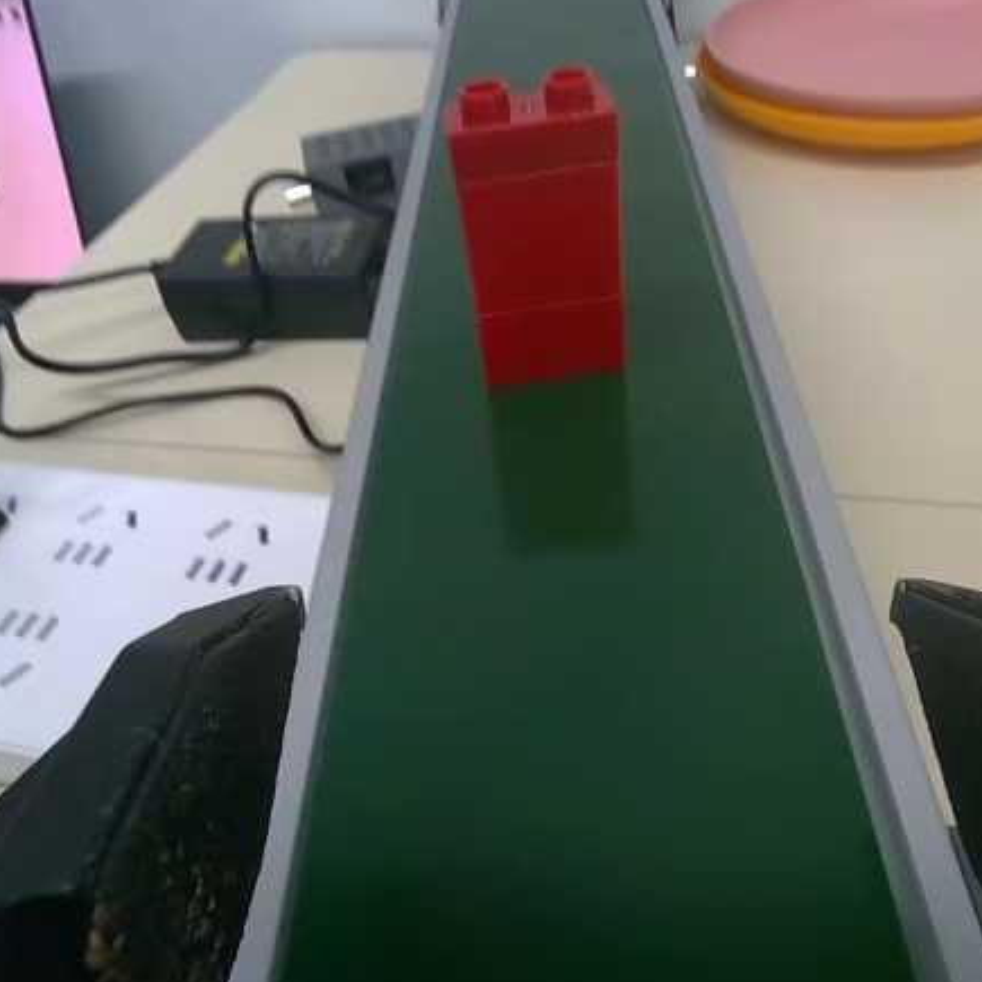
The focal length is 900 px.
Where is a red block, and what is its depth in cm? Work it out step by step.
Location: (536, 154)
Edge pixels: (526, 94), (564, 376)
Size in pixels = sqrt((564 - 526)^2 + (376 - 94)^2) = 285 px
True size ≈ 5.4 cm
Distance from the camera = focal length * true size / size in pixels = 900 * 5.4 / 285 = 17.1 cm
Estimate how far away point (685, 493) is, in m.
0.163
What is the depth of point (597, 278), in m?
0.174
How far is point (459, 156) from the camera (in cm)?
16.3
